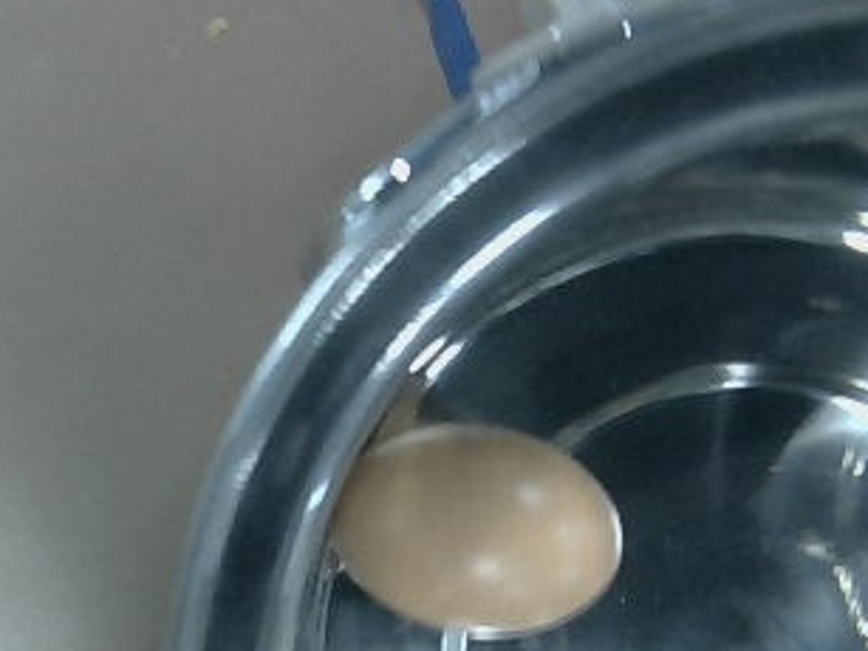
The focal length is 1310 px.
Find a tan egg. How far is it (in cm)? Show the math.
Location: (470, 527)
Opposite edges: (468, 626), (486, 429)
Span in pixels = sqrt((486 - 468)^2 + (626 - 429)^2) = 198 px
Physical span: about 4.1 cm
Distance from the camera = focal length * physical span / span in pixels = 1310 * 4.1 / 198 = 27.1 cm
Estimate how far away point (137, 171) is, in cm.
33.1
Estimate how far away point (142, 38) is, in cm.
32.9
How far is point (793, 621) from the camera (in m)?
0.29
